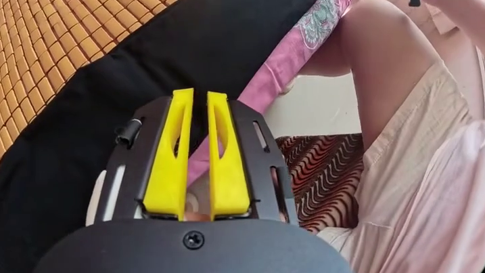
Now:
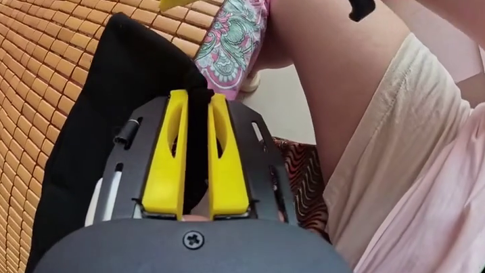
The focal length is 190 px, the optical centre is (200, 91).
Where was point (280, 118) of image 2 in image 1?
[303, 125]
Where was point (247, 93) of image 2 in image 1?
[282, 94]
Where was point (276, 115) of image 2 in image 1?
[301, 121]
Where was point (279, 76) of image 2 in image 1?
[312, 89]
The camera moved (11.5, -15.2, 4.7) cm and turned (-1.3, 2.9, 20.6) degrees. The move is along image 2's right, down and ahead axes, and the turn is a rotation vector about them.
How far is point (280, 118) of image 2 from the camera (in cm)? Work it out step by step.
In image 1: (303, 125)
Lens distortion: too large to triangulate
Depth by eye ≈ 80.2 cm
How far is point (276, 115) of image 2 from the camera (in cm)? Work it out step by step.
In image 1: (301, 121)
Lens distortion: too large to triangulate
Depth by eye ≈ 80.8 cm
